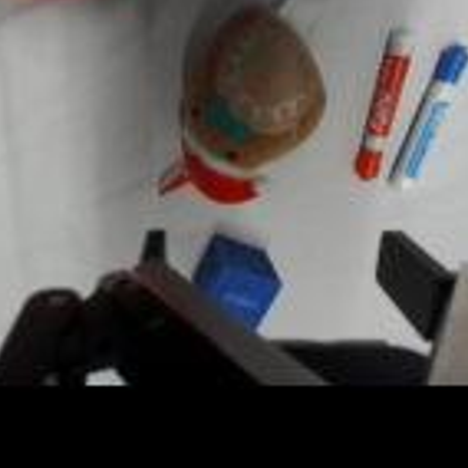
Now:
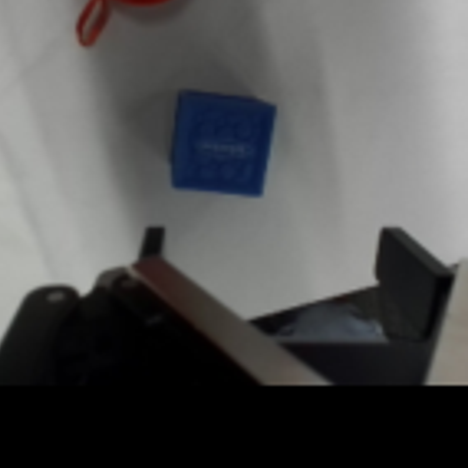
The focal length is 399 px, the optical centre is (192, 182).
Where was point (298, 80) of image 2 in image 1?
[296, 246]
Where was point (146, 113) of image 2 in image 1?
[187, 242]
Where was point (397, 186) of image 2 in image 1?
[337, 324]
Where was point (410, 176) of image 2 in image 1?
[347, 320]
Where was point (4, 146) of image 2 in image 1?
[77, 239]
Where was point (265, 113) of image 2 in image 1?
[272, 284]
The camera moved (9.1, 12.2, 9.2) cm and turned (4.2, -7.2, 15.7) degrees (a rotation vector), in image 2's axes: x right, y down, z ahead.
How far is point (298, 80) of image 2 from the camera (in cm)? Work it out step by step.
In image 1: (296, 246)
Lens distortion: small
Without the rotation = (296, 246) rotated by (-4.2, 7.2, -15.7) degrees = (371, 240)
Shift in y = 240 - 80 = 160 px
Pixels from centre = 240 - 182 = 58 px
Depth = (focal length * move down - pixels from centre * move ahead) / shift = (399 * 12.2 - 58 * 9.2) / 160 = (4867.8 - 533.6) / 160 = 4334.2 / 160 = 27.1 cm
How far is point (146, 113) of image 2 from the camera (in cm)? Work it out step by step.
In image 1: (187, 242)
Lens distortion: small
Without the rotation = (187, 242) rotated by (-4.2, 7.2, -15.7) degrees = (258, 265)
Shift in y = 265 - 113 = 152 px
Pixels from centre = 265 - 182 = 83 px
Depth = (focal length * move down - pixels from centre * move ahead) / shift = (399 * 12.2 - 83 * 9.2) / 152 = (4867.8 - 763.6) / 152 = 4104.2 / 152 = 27.0 cm
